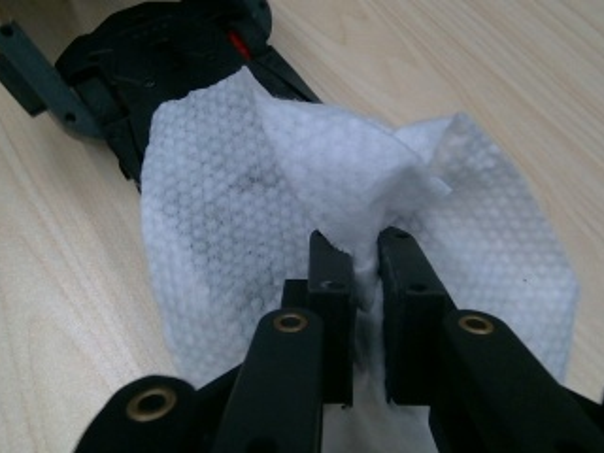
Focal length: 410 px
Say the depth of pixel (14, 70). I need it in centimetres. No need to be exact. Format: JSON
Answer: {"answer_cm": 13}
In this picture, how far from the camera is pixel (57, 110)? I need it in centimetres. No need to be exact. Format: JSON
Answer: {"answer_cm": 13}
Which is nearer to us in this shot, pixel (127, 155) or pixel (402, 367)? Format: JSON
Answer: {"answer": "pixel (402, 367)"}
